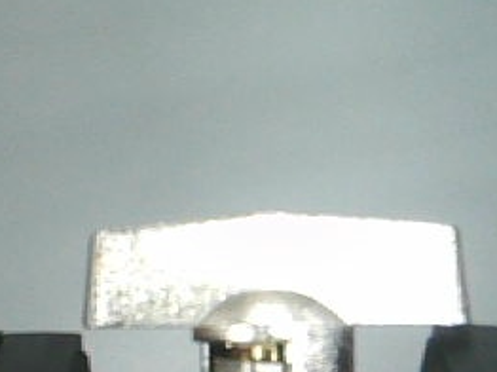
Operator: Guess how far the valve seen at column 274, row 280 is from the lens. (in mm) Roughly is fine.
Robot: About 147 millimeters.
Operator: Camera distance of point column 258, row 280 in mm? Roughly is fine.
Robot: About 148 millimeters.
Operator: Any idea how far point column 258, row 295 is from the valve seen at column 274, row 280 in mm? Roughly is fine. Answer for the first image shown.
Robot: About 5 millimeters.
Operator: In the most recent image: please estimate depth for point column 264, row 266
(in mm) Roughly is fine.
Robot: About 150 millimeters.
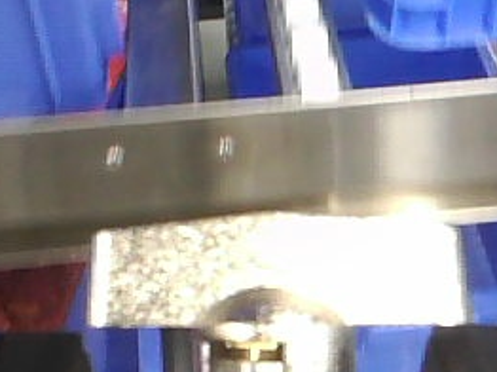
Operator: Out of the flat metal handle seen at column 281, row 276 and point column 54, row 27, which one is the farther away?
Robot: Point column 54, row 27.
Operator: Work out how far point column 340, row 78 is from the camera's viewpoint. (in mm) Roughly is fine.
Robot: About 526 millimeters.
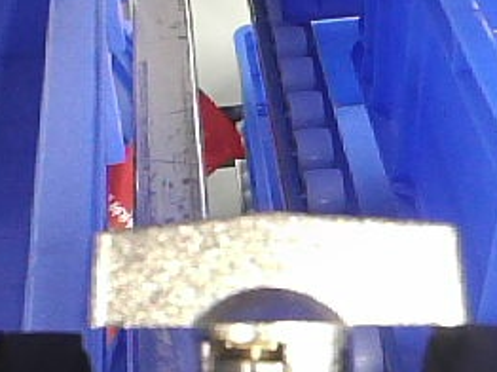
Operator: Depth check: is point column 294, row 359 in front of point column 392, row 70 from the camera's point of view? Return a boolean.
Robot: True
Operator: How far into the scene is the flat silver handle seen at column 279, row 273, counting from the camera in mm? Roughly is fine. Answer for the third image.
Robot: About 117 millimeters.
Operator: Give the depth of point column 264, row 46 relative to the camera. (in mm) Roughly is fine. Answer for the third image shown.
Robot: About 621 millimeters.
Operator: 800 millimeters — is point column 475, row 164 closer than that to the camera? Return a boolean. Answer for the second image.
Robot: True
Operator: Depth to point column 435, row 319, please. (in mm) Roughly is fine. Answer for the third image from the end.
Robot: About 147 millimeters.
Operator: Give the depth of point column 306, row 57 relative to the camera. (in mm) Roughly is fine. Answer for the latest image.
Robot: About 603 millimeters.
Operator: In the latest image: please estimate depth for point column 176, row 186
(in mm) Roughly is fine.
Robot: About 506 millimeters.
